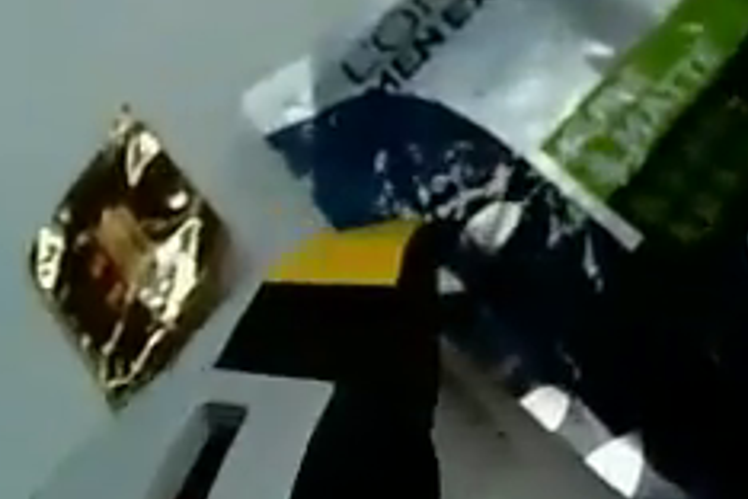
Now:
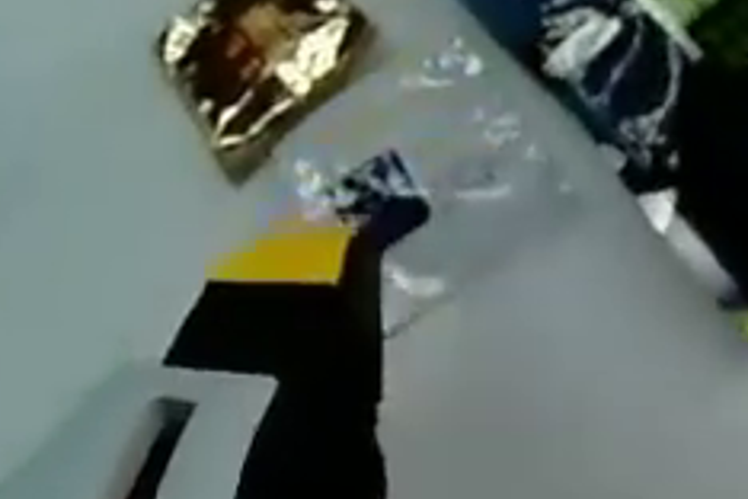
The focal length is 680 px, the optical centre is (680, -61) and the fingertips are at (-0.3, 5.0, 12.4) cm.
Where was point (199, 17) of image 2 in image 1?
[61, 229]
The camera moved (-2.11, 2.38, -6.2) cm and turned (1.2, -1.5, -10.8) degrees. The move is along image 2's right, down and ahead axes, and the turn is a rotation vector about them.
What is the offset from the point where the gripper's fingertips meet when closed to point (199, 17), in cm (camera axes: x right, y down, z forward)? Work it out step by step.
Match in image 1: (61, 229)
Lens distortion: too large to triangulate
Estimated depth ≈ 17.5 cm
Right of the camera ≈ -15.3 cm
Down from the camera ≈ 2.5 cm
Offset = (right, down, depth) - fingertips = (-15.3, 2.5, 17.5) - (-0.3, 5.0, 12.4) = (-15.0, -2.5, 5.1) cm
If I closed now, would that point be between the fingertips? no
